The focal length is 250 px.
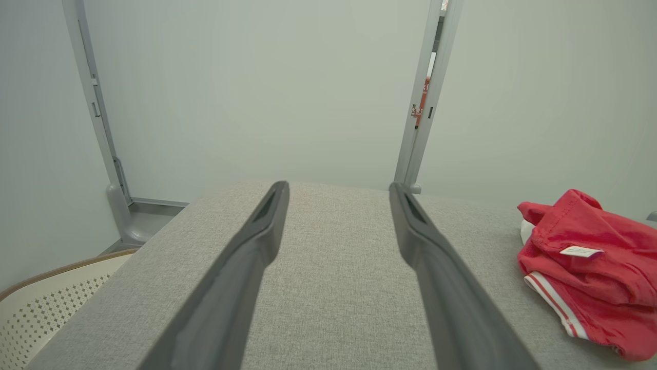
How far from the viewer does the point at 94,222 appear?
2.034 feet

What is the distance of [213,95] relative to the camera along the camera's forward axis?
753 millimetres

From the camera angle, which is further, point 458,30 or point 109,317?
point 458,30

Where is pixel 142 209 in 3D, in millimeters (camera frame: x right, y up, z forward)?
(-718, -126, 942)

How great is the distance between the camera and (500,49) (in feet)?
2.208

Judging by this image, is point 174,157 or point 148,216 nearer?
point 174,157

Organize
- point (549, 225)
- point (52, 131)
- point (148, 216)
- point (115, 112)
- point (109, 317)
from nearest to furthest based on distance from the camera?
point (109, 317) < point (549, 225) < point (52, 131) < point (115, 112) < point (148, 216)

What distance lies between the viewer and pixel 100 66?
2.372 feet

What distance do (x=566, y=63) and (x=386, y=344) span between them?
90.0 cm

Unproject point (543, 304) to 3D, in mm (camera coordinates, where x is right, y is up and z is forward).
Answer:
(241, -144, 271)

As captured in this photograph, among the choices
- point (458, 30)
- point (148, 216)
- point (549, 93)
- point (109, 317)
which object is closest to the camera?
point (109, 317)

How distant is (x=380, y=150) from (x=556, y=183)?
24.28 inches

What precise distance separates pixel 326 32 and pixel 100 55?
0.674m

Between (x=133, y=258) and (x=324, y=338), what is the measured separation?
0.272 metres

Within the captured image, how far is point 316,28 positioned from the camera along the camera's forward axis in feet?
2.200

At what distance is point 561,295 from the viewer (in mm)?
251

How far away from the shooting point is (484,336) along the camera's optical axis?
5.0 centimetres

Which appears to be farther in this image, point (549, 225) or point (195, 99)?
point (195, 99)

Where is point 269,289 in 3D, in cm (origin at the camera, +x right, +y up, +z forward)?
(-6.5, -12.1, 26.8)

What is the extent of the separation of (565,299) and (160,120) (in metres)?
1.002

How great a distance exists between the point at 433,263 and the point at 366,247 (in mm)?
276

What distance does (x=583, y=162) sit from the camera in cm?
79.5

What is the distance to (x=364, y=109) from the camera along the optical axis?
75.5 cm
